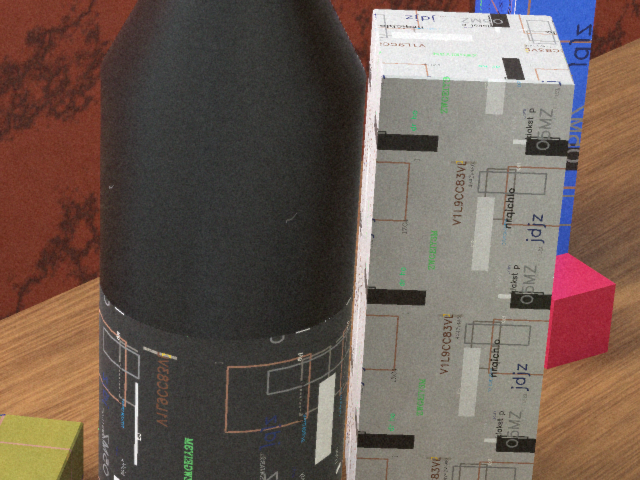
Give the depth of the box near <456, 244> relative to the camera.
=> About 81.5 cm.
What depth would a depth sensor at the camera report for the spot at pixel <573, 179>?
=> It's roughly 106.1 cm from the lens.
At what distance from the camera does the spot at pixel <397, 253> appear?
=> That's 81.6 cm.
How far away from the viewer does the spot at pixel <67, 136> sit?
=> Its depth is about 138.6 cm.
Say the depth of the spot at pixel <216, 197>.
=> Roughly 68.3 cm from the viewpoint.
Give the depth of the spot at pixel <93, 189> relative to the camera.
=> About 142.2 cm from the camera.
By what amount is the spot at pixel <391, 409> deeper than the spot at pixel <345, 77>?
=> Something like 15.4 cm.
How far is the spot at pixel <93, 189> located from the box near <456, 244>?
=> My estimate is 64.0 cm.
